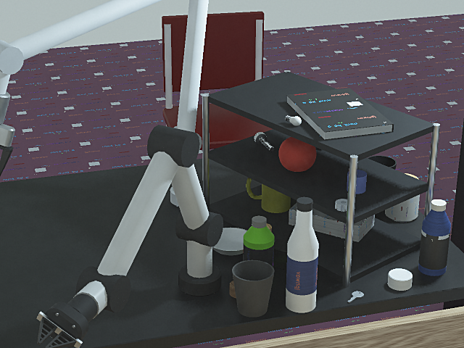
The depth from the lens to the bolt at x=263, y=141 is 2.36 metres.
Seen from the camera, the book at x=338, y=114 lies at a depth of 2.14 metres.
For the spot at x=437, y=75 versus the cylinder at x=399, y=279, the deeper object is the spot at x=437, y=75.
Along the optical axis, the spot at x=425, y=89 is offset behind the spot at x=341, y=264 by 3.69 metres.
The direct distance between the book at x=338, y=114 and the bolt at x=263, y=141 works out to 0.27 metres.
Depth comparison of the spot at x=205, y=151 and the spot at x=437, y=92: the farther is the spot at x=437, y=92.
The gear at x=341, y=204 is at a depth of 2.08 metres.
